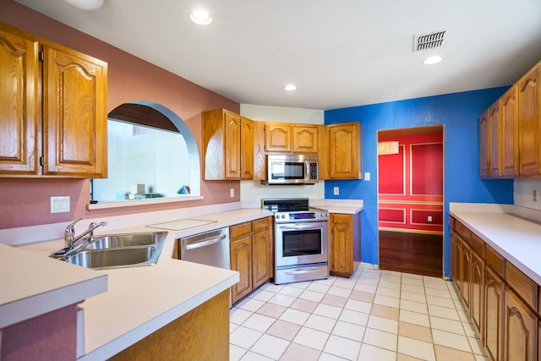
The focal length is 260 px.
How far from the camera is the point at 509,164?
2.19m

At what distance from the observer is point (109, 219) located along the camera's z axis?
6.61 feet

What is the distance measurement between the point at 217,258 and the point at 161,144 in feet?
11.8

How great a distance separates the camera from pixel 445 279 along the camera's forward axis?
318 cm

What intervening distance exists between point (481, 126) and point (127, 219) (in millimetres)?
3822

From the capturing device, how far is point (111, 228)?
202 cm

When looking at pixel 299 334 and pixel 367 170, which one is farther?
pixel 367 170

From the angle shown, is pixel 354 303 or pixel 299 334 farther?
pixel 354 303

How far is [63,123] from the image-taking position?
149 cm

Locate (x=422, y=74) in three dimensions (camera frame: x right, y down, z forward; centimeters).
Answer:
(155, -108, 263)

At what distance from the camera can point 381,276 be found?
3359 mm

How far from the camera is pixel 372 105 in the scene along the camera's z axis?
366cm

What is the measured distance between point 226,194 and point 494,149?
2.93 metres

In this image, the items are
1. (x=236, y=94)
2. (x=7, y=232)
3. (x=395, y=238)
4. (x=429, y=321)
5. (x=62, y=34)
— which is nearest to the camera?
(x=7, y=232)

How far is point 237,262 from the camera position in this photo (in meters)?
2.55

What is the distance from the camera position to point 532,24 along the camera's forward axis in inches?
70.3

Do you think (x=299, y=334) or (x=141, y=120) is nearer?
(x=299, y=334)

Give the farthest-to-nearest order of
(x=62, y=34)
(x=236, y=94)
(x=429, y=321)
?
(x=236, y=94)
(x=429, y=321)
(x=62, y=34)

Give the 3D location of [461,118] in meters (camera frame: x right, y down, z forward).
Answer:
(2.35, -0.76, 3.16)

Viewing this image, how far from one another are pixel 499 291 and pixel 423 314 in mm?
1067

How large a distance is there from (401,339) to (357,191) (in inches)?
81.4

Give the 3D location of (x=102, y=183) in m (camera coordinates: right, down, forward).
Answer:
(-3.47, 0.05, 5.31)

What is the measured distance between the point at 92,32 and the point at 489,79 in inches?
147
